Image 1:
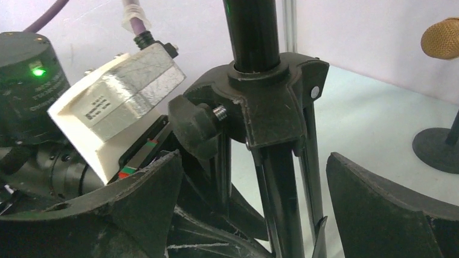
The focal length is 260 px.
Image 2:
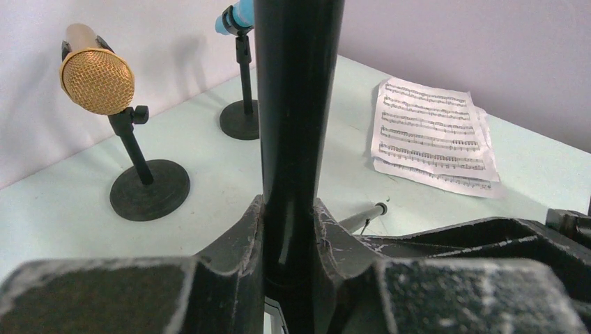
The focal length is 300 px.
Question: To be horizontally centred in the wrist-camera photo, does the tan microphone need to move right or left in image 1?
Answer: left

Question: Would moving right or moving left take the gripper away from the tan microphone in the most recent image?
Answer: right

